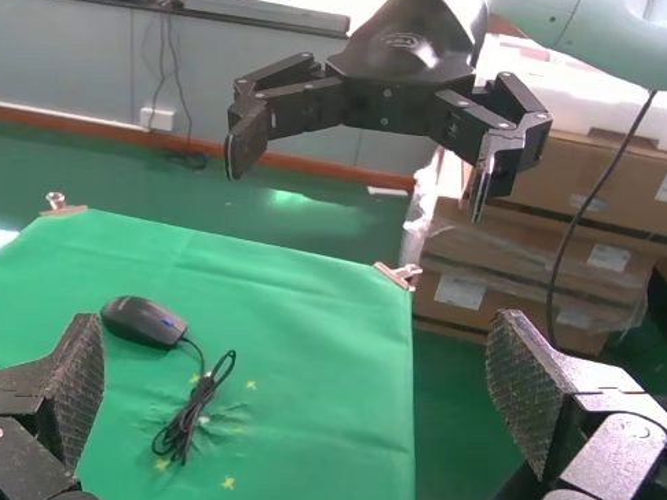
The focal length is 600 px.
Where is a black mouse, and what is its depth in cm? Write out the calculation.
Position in the image: (143, 322)
Endpoints: (102, 309), (184, 333)
Apparent size = sqrt((184 - 102)^2 + (333 - 309)^2) = 85 px
Physical size: about 9.7 cm
Distance from the camera = focal length * physical size / apparent size = 600 * 9.7 / 85 = 68.5 cm
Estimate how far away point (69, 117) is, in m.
3.03
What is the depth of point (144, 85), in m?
2.88
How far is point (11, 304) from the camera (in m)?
0.73
